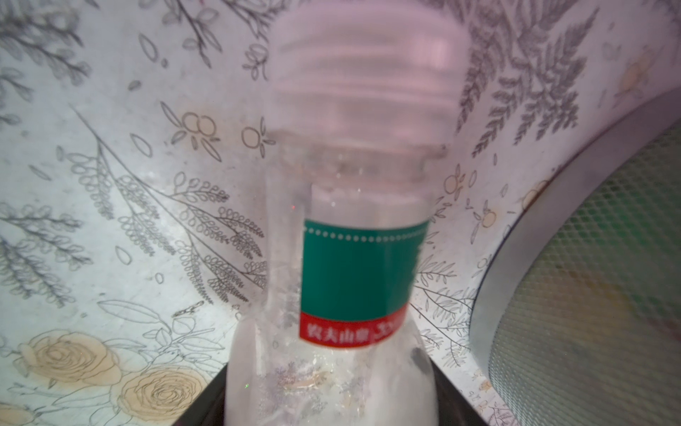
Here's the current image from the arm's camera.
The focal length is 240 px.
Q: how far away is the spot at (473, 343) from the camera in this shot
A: 14.2 cm.
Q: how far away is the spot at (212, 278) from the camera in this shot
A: 9.2 cm.
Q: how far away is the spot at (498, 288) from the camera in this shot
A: 11.9 cm.
